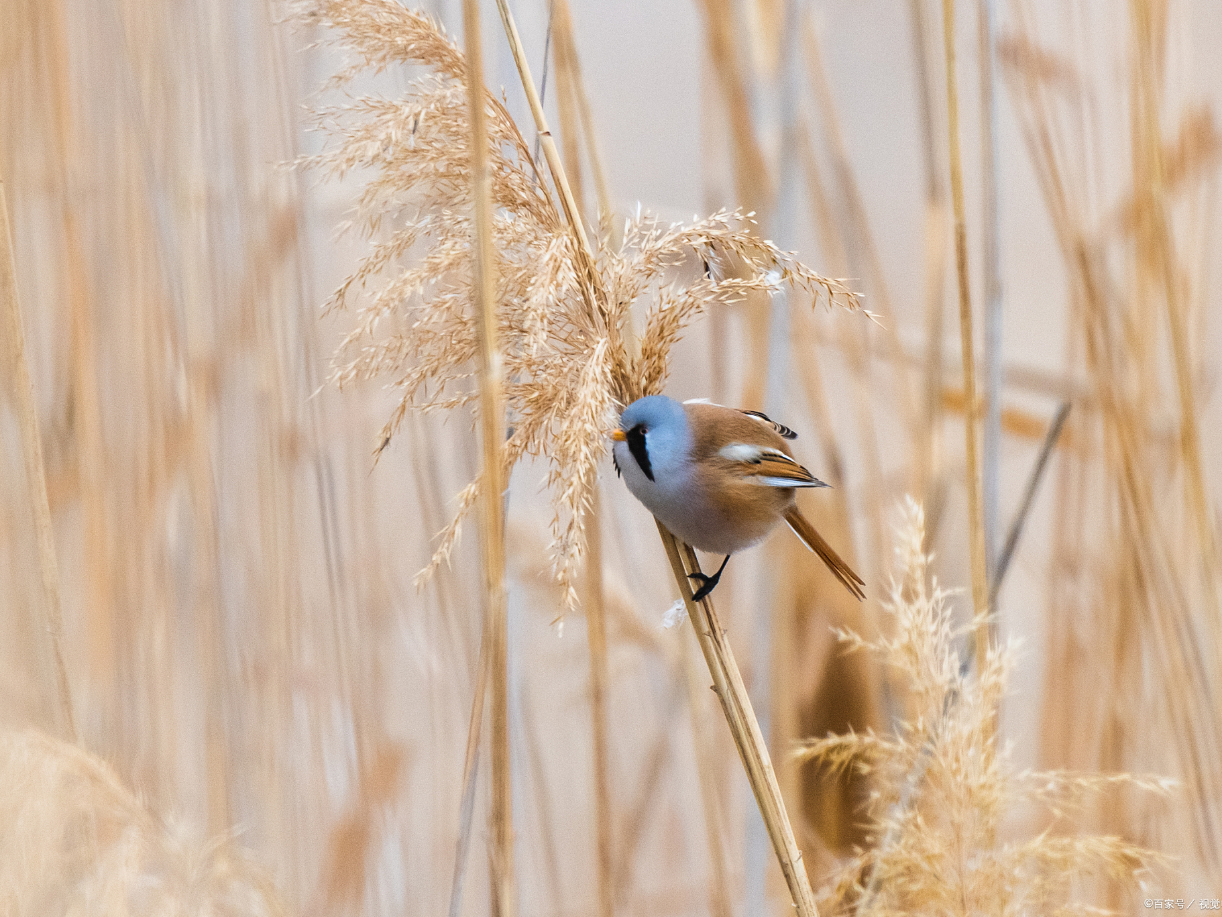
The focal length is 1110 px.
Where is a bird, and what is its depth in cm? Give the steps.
Location: (717, 480)
Endpoints: (621, 417), (865, 585)
Size in pixels = √((865 − 621)² + (585 − 417)²) = 296 px
True size ≈ 13.0 cm
Depth = focal length × true size ÷ size in pixels = 1110 × 13.0 ÷ 296 = 48.8 cm
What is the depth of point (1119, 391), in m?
0.671
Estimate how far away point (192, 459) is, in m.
0.635
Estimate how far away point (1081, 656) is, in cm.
71.6
